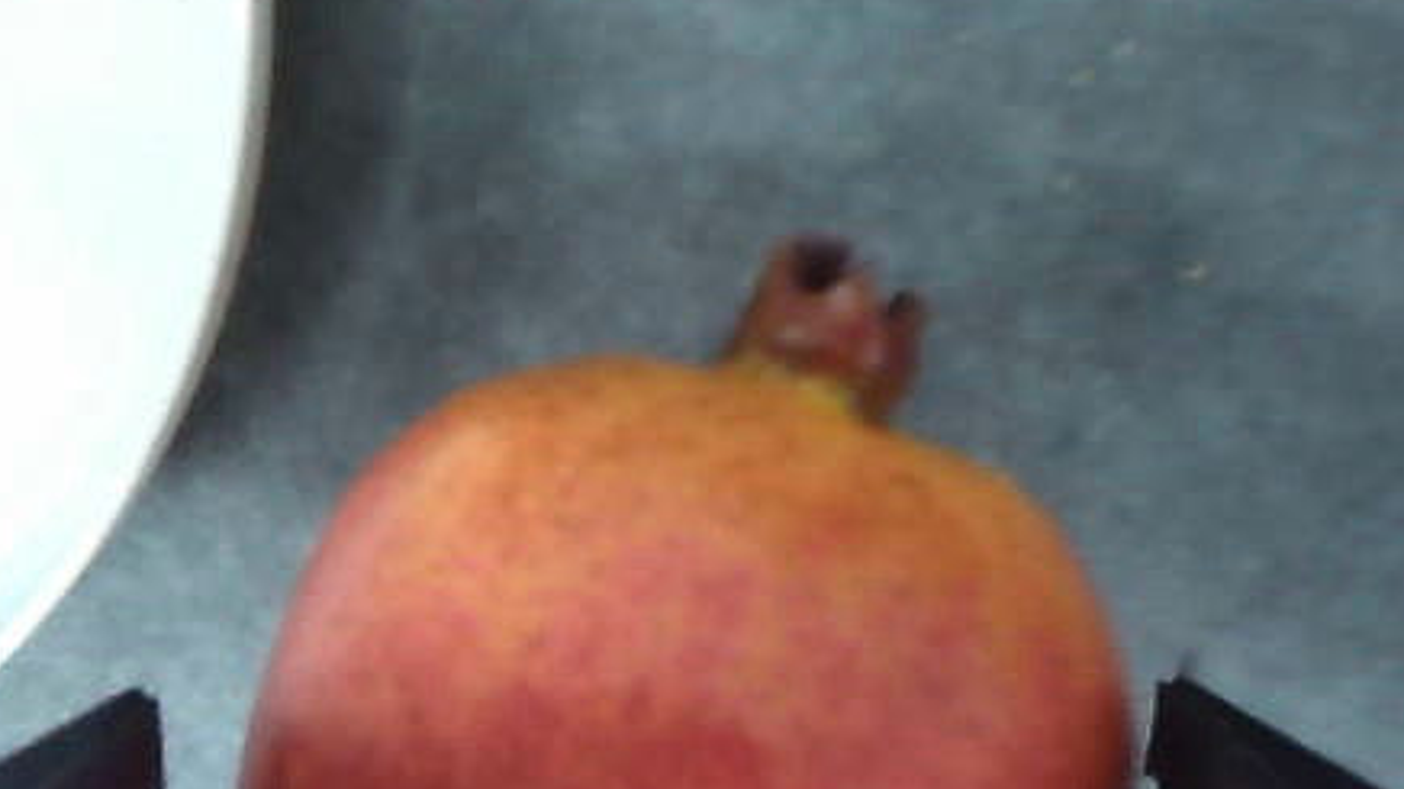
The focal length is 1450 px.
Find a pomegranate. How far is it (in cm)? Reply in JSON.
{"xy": [697, 745], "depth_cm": 9.5}
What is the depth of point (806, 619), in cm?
10.0
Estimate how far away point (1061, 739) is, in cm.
10.3
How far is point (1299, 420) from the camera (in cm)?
15.1
